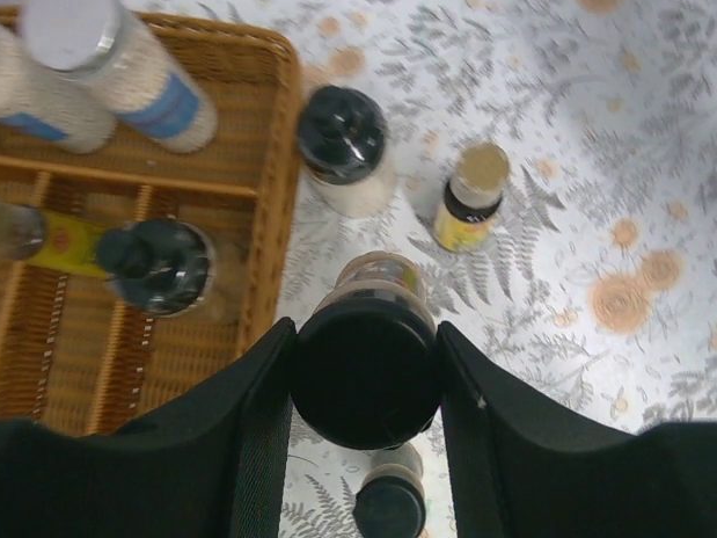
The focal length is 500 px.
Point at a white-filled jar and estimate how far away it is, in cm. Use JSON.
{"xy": [89, 40], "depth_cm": 27.4}
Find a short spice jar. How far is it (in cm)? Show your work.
Pixel: (342, 137)
Opposite edges: (303, 158), (388, 143)
Size in pixels = sqrt((388 - 303)**2 + (158 - 143)**2) = 86 px
Real size ~ 5.3 cm
Distance from the camera = focal length * real size / size in pixels = 500 * 5.3 / 86 = 30.8 cm
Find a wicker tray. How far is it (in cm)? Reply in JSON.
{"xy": [17, 341], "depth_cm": 37.4}
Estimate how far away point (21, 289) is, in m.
0.370
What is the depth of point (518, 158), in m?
0.409
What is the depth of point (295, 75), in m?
0.367
